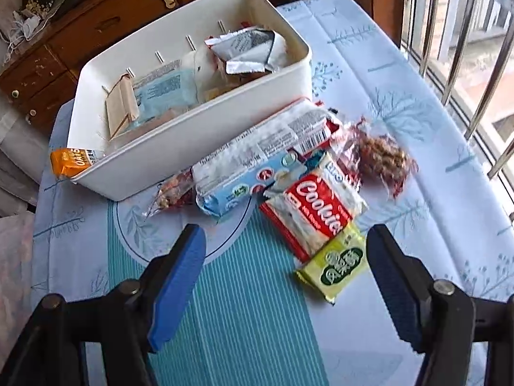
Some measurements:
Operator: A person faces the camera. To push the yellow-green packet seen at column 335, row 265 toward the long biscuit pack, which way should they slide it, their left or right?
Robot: right
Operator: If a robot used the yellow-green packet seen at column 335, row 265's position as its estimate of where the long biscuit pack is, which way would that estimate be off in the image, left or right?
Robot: right
